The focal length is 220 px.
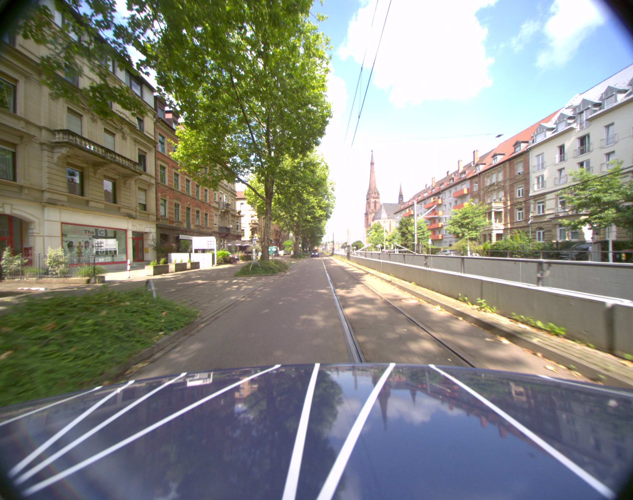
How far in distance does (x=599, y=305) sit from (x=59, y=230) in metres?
28.0

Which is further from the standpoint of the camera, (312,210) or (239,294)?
(312,210)

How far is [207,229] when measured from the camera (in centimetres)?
3232

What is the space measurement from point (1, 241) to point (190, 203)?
1741 cm

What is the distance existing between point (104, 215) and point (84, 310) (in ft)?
58.2

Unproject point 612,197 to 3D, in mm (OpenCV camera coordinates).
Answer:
(20421, -3837, 15417)

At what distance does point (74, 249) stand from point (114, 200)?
15.6ft

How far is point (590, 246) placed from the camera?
17853 mm

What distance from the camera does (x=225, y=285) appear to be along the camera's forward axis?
10594 millimetres

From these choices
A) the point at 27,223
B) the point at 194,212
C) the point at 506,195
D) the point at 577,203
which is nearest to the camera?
the point at 27,223

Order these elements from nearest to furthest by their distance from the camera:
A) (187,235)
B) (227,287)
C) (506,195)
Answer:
1. (227,287)
2. (187,235)
3. (506,195)

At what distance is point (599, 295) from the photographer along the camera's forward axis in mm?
9143

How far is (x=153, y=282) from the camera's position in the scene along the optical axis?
37.9 ft

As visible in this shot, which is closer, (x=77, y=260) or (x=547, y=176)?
(x=77, y=260)

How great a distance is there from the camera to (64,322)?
320cm

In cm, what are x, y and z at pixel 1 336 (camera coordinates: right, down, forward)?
(-397, 105, 279)

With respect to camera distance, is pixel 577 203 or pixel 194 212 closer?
pixel 577 203

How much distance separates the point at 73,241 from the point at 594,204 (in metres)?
36.5

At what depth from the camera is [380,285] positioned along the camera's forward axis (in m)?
9.76

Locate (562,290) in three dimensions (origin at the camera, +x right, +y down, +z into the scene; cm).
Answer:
(1153, 178, 1047)

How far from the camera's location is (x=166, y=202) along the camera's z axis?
23798mm

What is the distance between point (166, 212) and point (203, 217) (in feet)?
24.8

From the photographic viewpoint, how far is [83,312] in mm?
3618
